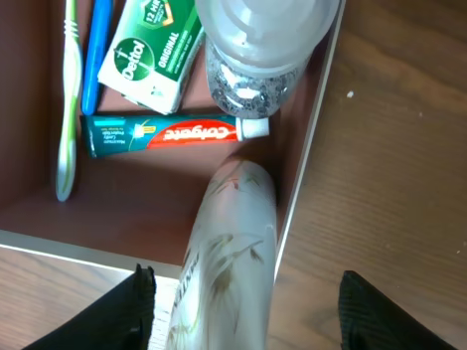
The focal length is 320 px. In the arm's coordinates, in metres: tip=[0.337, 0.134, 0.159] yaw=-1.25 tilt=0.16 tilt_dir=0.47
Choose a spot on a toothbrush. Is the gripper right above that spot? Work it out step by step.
Toothbrush: at (73, 63)
Where the gripper would land: (248, 229)
Error right in the picture ≈ -0.125 m
Error up in the picture ≈ 0.075 m
Picture right, in the arm's axes = (cos(yaw), sin(yaw)) = (cos(-1.25), sin(-1.25)) = (0.315, -0.949)
Picture up, in the arm's axes = (-sin(yaw), cos(yaw)) = (0.949, 0.315)
Move = error right · picture right + error up · picture up = -0.125 · (0.315, -0.949) + 0.075 · (0.949, 0.315) = (0.032, 0.142) m
New position = tip + move = (0.337, 0.134) + (0.032, 0.142) = (0.369, 0.276) m
Distance to move = √(0.032² + 0.142²) = 0.146 m
Lined up (within 0.02 m)? 0.146 ≥ 0.02, so no
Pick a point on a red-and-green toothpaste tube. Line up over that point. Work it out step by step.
Red-and-green toothpaste tube: at (116, 134)
Where the gripper would land: (248, 229)
Error right in the picture ≈ -0.102 m
Error up in the picture ≈ 0.024 m
Picture right, in the arm's axes = (cos(yaw), sin(yaw)) = (cos(-1.25), sin(-1.25)) = (0.315, -0.949)
Picture up, in the arm's axes = (-sin(yaw), cos(yaw)) = (0.949, 0.315)
Move = error right · picture right + error up · picture up = -0.102 · (0.315, -0.949) + 0.024 · (0.949, 0.315) = (-0.009, 0.104) m
New position = tip + move = (0.337, 0.134) + (-0.009, 0.104) = (0.328, 0.238) m
Distance to move = √((-0.009)² + 0.104²) = 0.104 m
Lined up before moving (within 0.02 m)? 0.104 ≥ 0.02, so no
